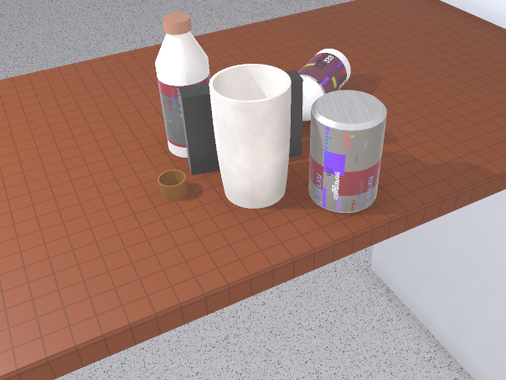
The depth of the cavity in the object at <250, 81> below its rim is 126 millimetres.
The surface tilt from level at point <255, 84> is 90 degrees.
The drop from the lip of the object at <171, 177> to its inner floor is 18 millimetres.
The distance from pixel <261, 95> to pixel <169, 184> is 146 millimetres.
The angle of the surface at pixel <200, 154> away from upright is 0 degrees.
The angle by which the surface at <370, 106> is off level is 0 degrees.
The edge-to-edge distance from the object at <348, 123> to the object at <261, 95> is 20 millimetres.
